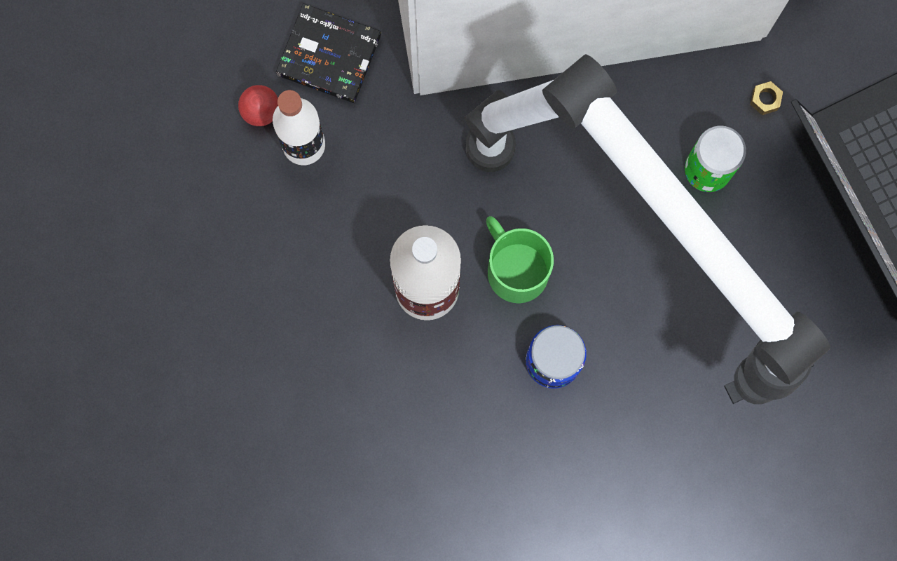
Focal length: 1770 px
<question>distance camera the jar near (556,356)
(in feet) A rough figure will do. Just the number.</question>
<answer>8</answer>
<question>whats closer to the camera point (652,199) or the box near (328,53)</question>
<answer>point (652,199)</answer>
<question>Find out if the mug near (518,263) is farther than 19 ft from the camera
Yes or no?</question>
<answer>no</answer>
